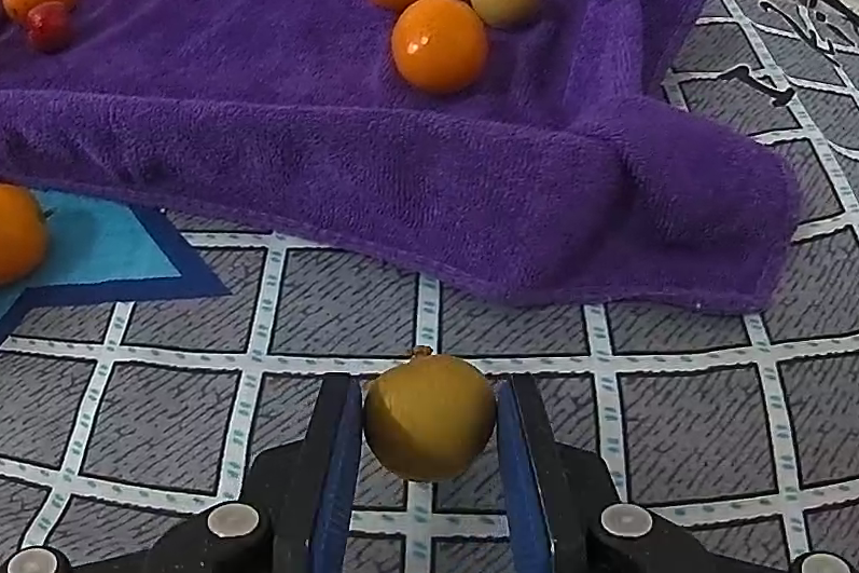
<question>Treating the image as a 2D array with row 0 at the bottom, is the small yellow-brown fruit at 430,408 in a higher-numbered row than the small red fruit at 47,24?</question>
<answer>no</answer>
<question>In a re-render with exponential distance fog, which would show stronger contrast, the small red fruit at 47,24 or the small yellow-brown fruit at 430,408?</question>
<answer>the small yellow-brown fruit</answer>
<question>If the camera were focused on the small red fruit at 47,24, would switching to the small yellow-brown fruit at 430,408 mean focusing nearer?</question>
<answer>yes</answer>
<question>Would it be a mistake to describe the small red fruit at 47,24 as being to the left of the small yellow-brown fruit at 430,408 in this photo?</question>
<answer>no</answer>
